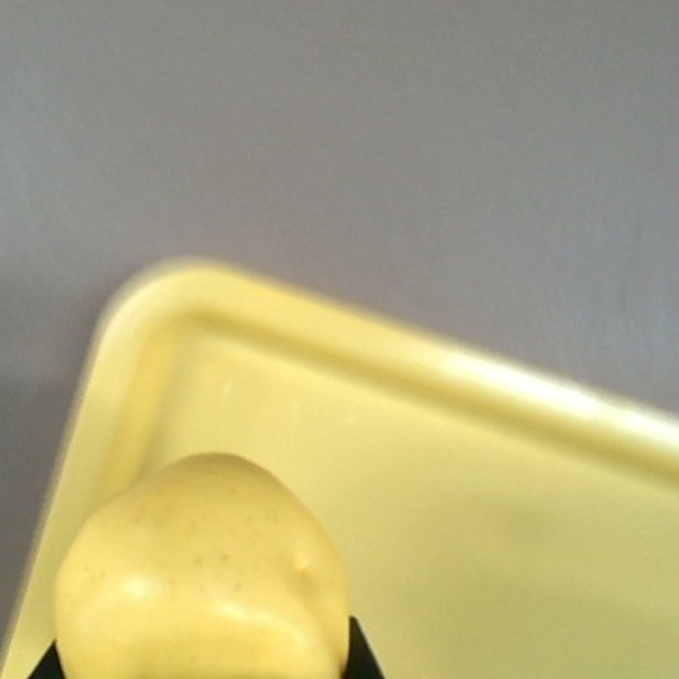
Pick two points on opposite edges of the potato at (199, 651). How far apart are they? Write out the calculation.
Physical size ≈ 5.2 cm
Opposite edges: (60, 651), (346, 651)
Size in pixels = 346 - 60 = 286 px
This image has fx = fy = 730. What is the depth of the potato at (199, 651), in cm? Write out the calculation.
Depth = focal length × physical size / size in pixels = 730 × 5.2 / 286 = 13.3 cm
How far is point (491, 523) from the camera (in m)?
0.294
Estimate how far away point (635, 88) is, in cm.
26.9
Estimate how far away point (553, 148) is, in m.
0.273
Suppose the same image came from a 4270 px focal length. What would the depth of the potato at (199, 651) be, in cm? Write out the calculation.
Depth = focal length × physical size / size in pixels = 4270 × 5.2 / 286 = 77.6 cm
